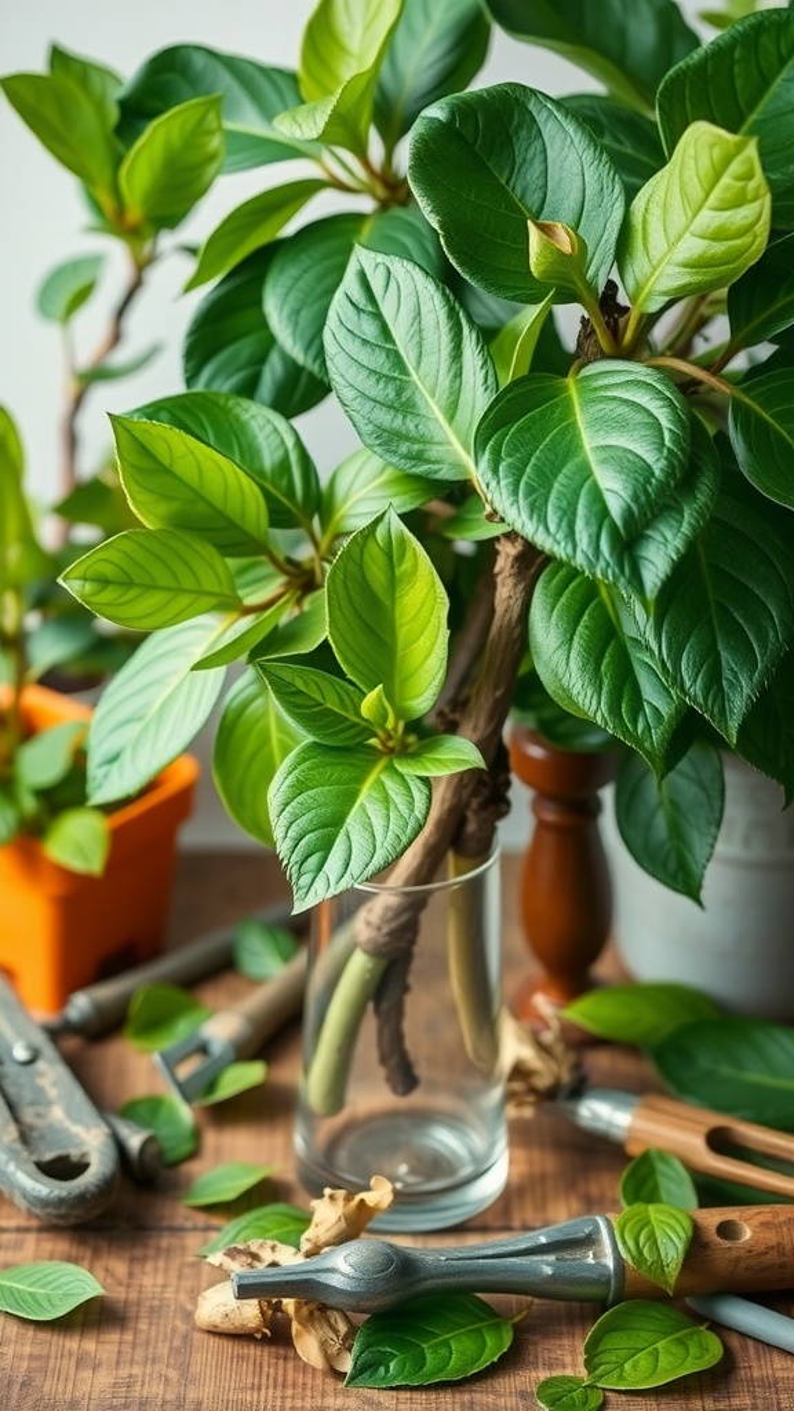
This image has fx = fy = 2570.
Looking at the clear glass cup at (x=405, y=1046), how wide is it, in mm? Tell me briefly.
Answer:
In reality, the clear glass cup at (x=405, y=1046) is 79 mm wide.
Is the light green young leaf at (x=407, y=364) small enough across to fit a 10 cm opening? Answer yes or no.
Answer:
Yes.
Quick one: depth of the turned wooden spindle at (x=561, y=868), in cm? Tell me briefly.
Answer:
In this image, the depth of the turned wooden spindle at (x=561, y=868) is roughly 114.3 cm.
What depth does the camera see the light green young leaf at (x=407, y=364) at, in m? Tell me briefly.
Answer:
The light green young leaf at (x=407, y=364) appears at a camera distance of 0.932 m.
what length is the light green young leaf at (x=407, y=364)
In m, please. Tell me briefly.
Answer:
The estimate for the length of the light green young leaf at (x=407, y=364) is 0.089 m.
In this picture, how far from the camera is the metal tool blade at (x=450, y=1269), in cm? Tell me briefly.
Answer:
The metal tool blade at (x=450, y=1269) has a depth from the camera of 96.8 cm.
